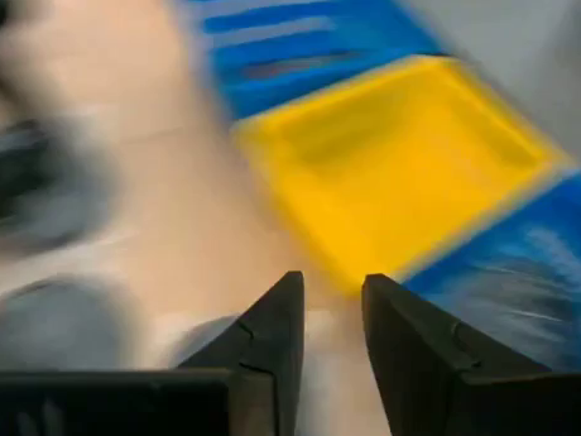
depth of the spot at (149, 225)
Roughly 25.0cm.
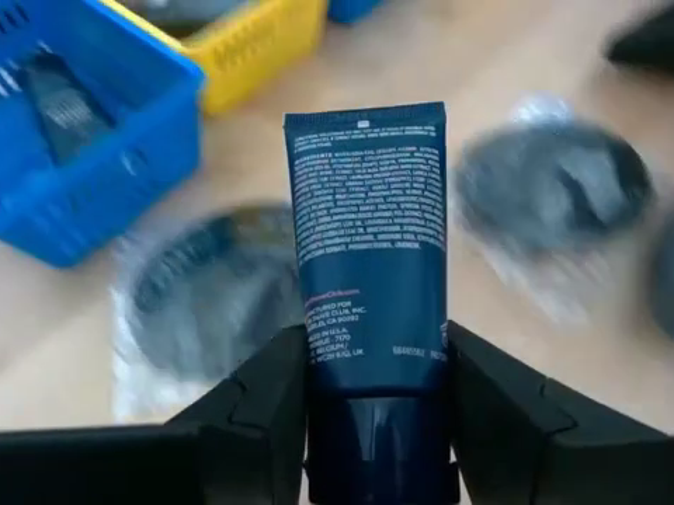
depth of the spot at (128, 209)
Roughly 21.8cm.
